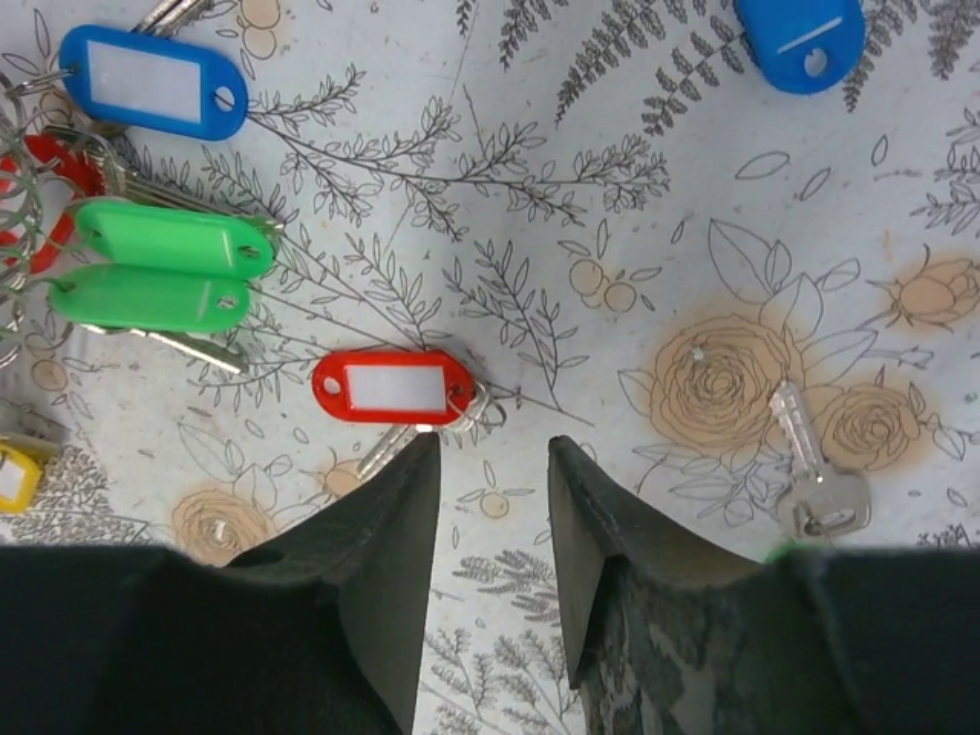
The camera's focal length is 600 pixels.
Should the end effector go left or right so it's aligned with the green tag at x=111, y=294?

left

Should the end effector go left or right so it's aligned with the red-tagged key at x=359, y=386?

left

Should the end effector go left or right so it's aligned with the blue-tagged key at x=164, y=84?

left

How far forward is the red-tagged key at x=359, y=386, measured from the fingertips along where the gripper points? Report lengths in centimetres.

3.0 cm

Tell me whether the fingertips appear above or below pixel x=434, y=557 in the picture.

above

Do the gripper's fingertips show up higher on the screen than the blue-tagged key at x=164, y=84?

no

